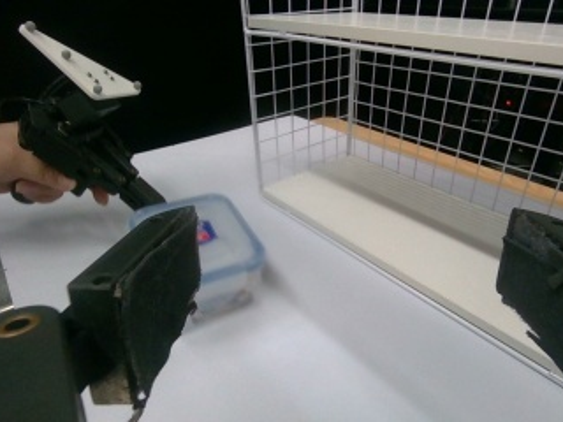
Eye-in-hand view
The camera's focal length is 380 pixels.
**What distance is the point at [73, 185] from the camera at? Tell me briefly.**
The estimated depth of the point at [73, 185] from the camera is 36.4 centimetres.

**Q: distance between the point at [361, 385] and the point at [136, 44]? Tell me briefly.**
The real-world distance between the point at [361, 385] and the point at [136, 44] is approximately 95.0 centimetres.

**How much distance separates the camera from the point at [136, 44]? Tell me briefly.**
Measured from the camera, the point at [136, 44] is 94.0 centimetres away.

